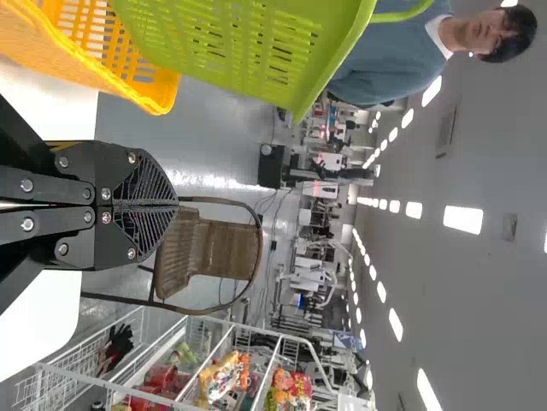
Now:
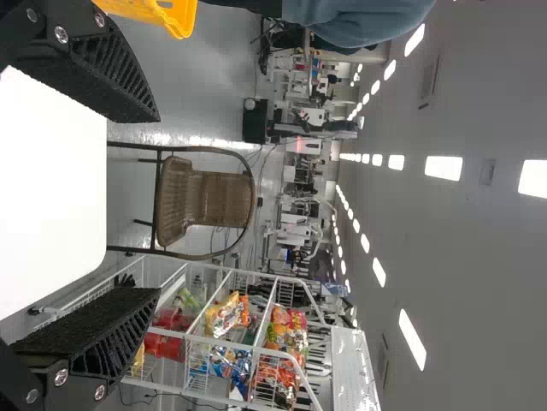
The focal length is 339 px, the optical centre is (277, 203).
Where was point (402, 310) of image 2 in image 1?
[421, 370]
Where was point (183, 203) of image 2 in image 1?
[187, 252]
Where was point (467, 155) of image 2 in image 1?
[486, 208]
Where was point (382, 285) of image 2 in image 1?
[399, 340]
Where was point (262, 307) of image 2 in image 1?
[267, 362]
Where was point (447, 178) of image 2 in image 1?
[466, 230]
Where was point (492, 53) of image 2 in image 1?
[511, 107]
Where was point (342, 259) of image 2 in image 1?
[357, 306]
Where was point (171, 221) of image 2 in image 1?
[173, 271]
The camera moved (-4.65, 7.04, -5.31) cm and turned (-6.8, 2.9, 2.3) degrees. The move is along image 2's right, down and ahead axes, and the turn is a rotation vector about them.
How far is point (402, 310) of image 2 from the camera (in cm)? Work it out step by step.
In image 1: (421, 370)
Lens distortion: small
Without the rotation = (421, 370) rotated by (6.8, -2.9, -2.3) degrees = (400, 315)
Disparity in y = 315 - 310 = 5 px, too small to triangulate
Depth by eye ≈ 539.7 cm
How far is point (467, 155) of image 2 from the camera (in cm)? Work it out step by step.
In image 1: (486, 208)
Lens distortion: small
Without the rotation = (486, 208) rotated by (6.8, -2.9, -2.3) degrees = (464, 160)
Disparity in y = 160 - 155 = 5 px, too small to triangulate
Depth by eye ≈ 382.3 cm
